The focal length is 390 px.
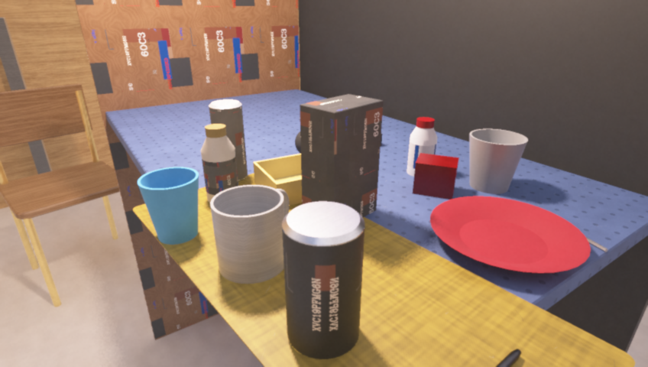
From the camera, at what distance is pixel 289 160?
26.76 inches

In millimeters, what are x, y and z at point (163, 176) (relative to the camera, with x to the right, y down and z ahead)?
(-211, -10, 510)

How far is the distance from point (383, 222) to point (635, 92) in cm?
47.9

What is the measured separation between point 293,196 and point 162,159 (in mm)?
345

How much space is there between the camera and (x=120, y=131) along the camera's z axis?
0.956 metres

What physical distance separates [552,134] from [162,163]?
2.512 ft

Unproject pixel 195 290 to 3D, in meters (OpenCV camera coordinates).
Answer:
(-0.508, 0.424, 1.528)

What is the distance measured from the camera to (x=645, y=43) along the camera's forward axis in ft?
1.994

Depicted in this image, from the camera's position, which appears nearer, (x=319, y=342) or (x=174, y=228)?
(x=319, y=342)

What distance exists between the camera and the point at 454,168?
0.595 metres

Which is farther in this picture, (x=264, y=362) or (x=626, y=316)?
(x=626, y=316)

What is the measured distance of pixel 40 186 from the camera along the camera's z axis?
5.600 feet

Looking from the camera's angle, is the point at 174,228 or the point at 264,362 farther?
the point at 174,228

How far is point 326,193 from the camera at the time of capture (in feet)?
1.644

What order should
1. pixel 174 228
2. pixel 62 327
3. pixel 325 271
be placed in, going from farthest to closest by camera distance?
pixel 62 327 → pixel 174 228 → pixel 325 271

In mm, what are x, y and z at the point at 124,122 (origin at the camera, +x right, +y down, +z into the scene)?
(-532, -162, 1034)

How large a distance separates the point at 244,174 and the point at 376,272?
328 millimetres

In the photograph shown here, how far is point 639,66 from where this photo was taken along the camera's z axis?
2.034ft

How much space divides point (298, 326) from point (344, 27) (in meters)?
1.074

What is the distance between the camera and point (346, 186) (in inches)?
19.94

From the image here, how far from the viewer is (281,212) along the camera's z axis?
420mm

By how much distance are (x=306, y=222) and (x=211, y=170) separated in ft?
1.043

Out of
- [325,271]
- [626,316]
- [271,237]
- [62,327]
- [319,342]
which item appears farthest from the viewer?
[62,327]
